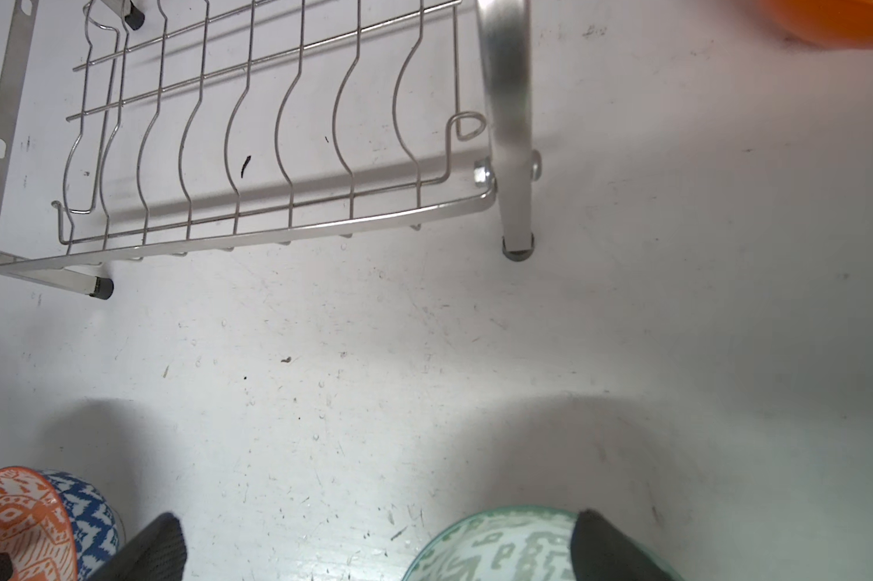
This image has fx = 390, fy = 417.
Which way the plain orange bowl at pixel x=844, y=5 moves to reach the orange-white patterned bowl at pixel x=32, y=514, left or right in the image: left.
Considering only the image's vertical axis, the way the rack at pixel x=273, y=117 lies from the orange-white patterned bowl at pixel x=32, y=514 is up.
Horizontal move in the image needed to bring the rack at pixel x=273, y=117 to the plain orange bowl at pixel x=844, y=5: right.
The answer for where the orange-white patterned bowl at pixel x=32, y=514 is vertically in the image relative to the plain orange bowl at pixel x=844, y=5 is down.
the plain orange bowl at pixel x=844, y=5 is the destination; in depth from the camera, the rack at pixel x=273, y=117 goes closer
the orange-white patterned bowl at pixel x=32, y=514 is the destination; in depth from the camera, the plain orange bowl at pixel x=844, y=5 goes farther
